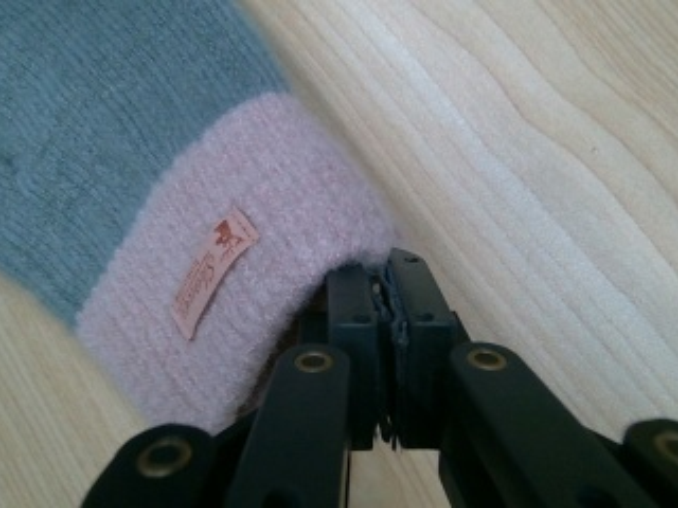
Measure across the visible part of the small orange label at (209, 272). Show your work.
Real size ≈ 3.2 cm
Opposite edges: (175, 325), (245, 219)
Size in pixels = √((245 - 175)² + (325 - 219)²) = 127 px
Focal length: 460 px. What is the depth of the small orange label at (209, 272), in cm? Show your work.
Depth = focal length · real size / size in pixels = 460 · 3.2 / 127 = 11.6 cm
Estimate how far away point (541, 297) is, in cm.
14.1
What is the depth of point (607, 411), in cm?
13.6
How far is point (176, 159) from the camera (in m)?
0.138
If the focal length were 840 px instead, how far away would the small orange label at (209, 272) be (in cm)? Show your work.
Depth = focal length · real size / size in pixels = 840 · 3.2 / 127 = 21.2 cm
